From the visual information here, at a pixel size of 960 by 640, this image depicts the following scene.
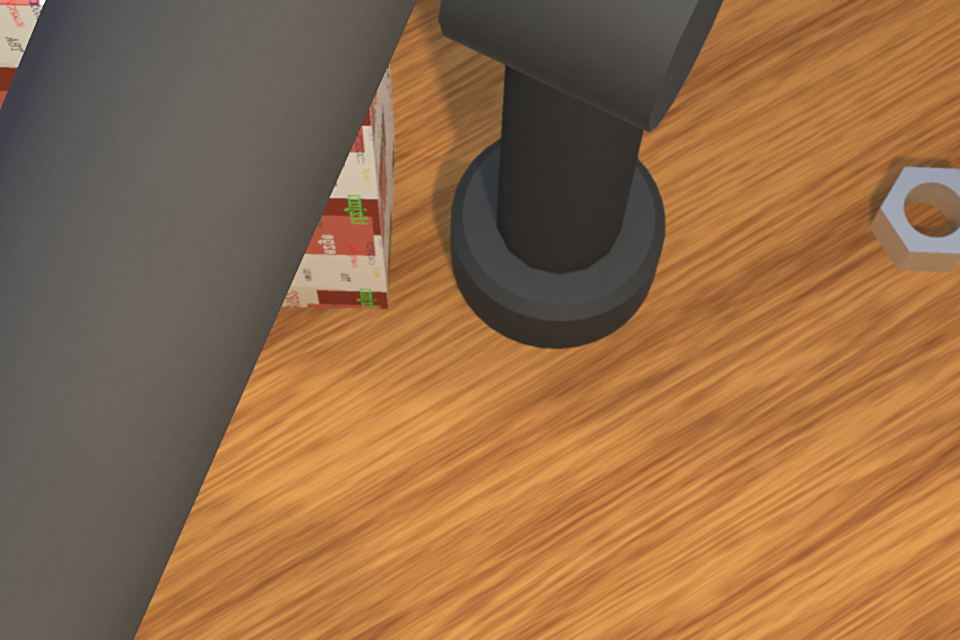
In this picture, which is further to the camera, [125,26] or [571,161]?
[571,161]

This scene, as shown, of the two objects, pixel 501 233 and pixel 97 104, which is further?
pixel 501 233

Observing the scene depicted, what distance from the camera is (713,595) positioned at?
56.9 centimetres

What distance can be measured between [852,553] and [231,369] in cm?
39.6

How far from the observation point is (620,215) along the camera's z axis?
1.817 ft

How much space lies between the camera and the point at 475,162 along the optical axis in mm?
587

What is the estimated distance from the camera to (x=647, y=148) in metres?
0.63

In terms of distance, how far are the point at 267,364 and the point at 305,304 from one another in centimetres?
2.4

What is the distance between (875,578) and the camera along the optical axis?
57.2cm

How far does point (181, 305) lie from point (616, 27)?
0.23 m

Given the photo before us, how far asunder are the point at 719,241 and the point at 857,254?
4.9cm

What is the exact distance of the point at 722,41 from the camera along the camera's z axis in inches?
25.28

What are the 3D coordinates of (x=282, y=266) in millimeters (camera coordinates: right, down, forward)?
(-24, -7, 216)

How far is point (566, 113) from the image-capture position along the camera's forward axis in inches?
18.38

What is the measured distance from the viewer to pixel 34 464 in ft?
0.68

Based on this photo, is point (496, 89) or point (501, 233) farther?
point (496, 89)

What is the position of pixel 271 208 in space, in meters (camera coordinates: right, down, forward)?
(-0.025, -0.013, 0.209)

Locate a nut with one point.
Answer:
(904, 237)
